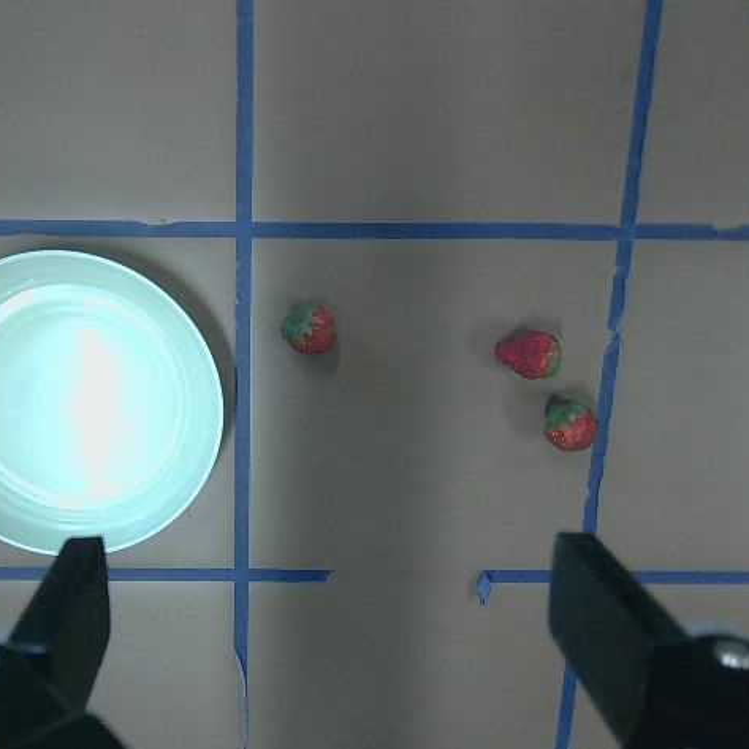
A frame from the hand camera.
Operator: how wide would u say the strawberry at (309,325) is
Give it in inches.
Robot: Approximately 1.2 inches.
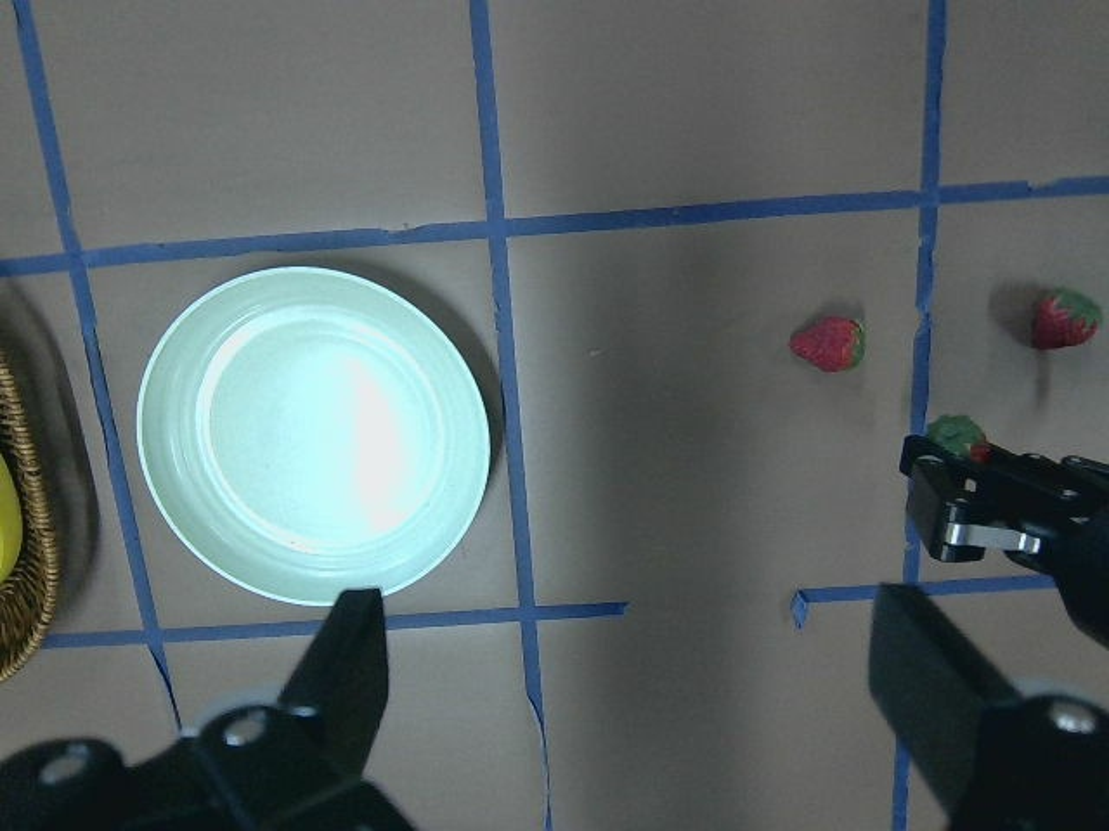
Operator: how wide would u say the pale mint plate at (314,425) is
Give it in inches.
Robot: Approximately 7.8 inches.
